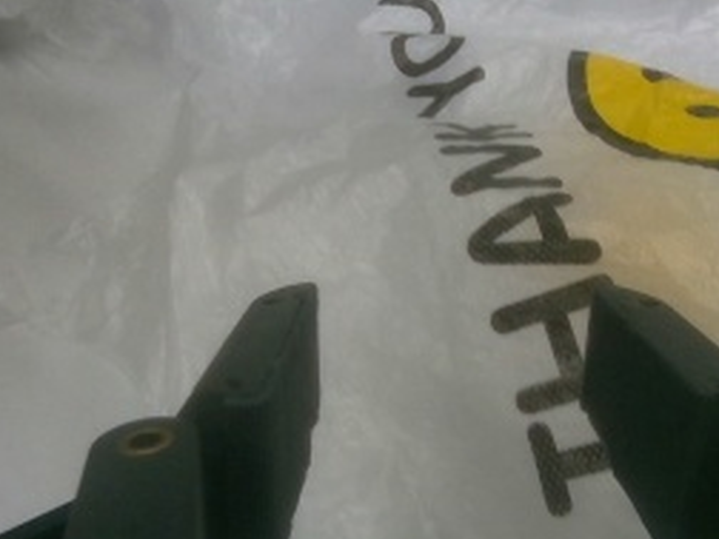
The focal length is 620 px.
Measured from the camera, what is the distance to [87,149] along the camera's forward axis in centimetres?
24.7

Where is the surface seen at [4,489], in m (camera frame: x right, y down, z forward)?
(-0.095, 0.059, 0.171)

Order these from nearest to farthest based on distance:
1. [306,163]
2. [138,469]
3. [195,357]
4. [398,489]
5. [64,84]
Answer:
[138,469]
[398,489]
[195,357]
[306,163]
[64,84]

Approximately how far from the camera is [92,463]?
6.3cm

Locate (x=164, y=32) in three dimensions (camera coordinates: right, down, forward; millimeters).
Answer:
(-88, -107, 289)

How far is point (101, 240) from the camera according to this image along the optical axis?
8.66 inches

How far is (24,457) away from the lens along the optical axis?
0.176 m

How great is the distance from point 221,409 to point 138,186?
0.184 m

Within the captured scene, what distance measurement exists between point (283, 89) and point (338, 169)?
53mm

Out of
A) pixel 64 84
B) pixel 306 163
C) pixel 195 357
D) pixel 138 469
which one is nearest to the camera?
pixel 138 469

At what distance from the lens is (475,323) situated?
18.7 cm

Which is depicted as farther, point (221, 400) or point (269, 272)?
point (269, 272)

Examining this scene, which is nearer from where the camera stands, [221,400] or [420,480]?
[221,400]

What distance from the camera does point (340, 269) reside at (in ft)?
0.676

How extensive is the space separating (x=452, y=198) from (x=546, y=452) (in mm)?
90

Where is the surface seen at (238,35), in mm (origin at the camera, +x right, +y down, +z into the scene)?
(-54, -105, 284)

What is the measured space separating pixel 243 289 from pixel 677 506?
15.4 centimetres

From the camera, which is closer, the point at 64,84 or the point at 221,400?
the point at 221,400

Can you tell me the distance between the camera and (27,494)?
0.170m

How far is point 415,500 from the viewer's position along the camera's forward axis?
16.2 cm

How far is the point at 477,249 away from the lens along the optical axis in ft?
0.653

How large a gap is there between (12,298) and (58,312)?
0.017 meters

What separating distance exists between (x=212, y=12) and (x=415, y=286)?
0.180 m
